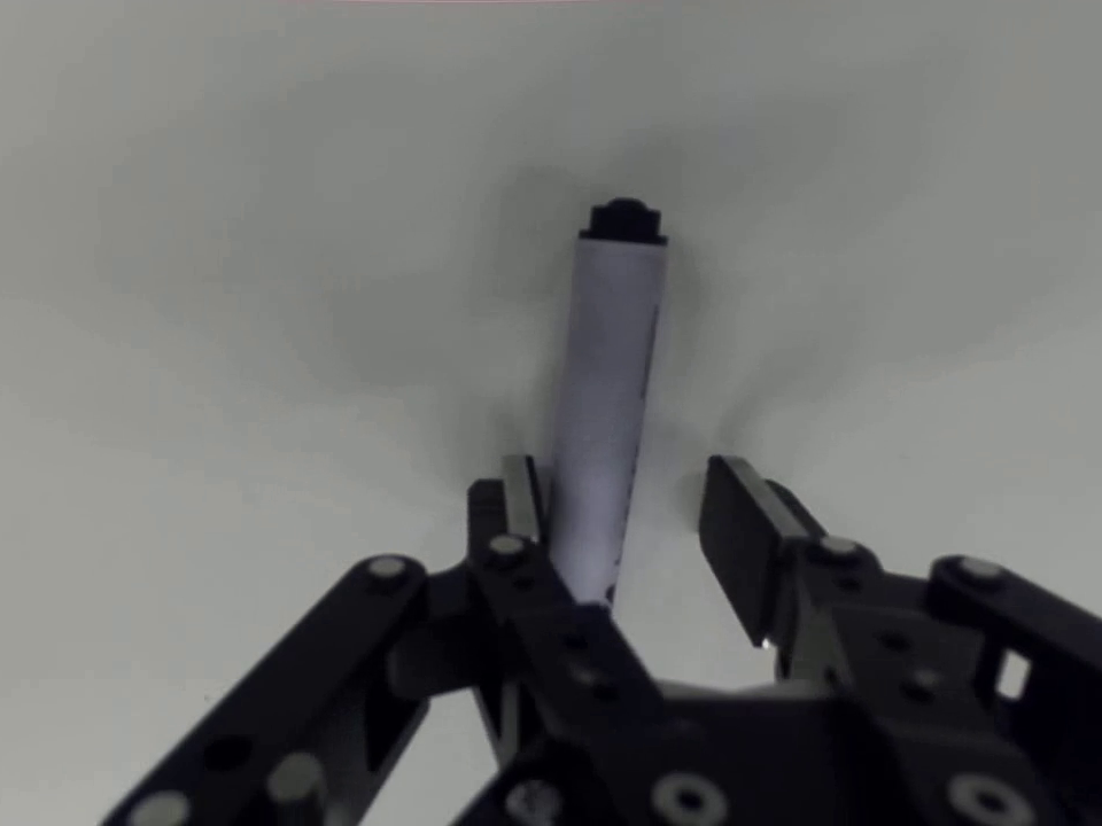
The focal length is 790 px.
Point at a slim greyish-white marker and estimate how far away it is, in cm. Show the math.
Position in the image: (620, 244)
Edge pixels: (560, 395), (644, 405)
Size in the image = √((644 − 560)² + (405 − 395)²) = 85 px
Physical size ≈ 1.6 cm
Depth = focal length × physical size ÷ size in the image = 790 × 1.6 ÷ 85 = 14.9 cm
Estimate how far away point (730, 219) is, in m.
0.156
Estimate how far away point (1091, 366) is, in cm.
16.0
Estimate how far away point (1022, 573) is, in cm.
16.9
